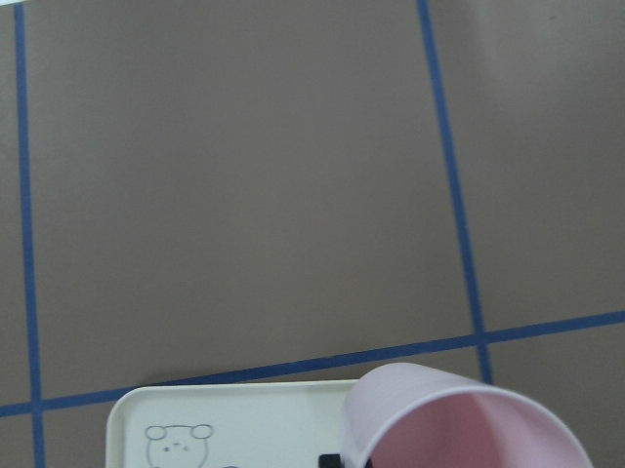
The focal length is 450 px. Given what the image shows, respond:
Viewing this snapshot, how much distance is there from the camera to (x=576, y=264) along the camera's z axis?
15.79 inches

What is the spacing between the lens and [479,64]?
0.428 m

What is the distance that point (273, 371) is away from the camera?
0.400 m

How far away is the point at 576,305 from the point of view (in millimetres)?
397

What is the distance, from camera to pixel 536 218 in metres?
0.408

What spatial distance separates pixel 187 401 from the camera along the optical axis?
0.397 m

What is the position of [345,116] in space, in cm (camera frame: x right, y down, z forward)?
(3.0, -11.3, 42.8)

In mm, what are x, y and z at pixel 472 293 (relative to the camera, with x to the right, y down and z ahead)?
(141, 51, 402)

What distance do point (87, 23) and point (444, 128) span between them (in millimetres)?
367

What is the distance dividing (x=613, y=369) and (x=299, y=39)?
1.352 feet

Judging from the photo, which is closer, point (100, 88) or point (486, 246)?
point (486, 246)

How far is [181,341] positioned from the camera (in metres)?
0.407

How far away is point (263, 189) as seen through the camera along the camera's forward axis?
42.2 cm

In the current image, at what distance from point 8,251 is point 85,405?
0.530 feet

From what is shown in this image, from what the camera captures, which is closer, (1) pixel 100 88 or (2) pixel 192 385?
(2) pixel 192 385

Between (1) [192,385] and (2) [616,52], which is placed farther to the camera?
(2) [616,52]

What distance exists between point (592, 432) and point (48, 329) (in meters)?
0.486

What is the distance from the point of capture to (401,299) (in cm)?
40.4

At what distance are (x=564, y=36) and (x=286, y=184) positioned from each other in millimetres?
299

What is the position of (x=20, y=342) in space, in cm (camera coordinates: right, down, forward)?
(-26.6, 9.7, 41.3)

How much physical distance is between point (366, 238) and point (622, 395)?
0.256 meters
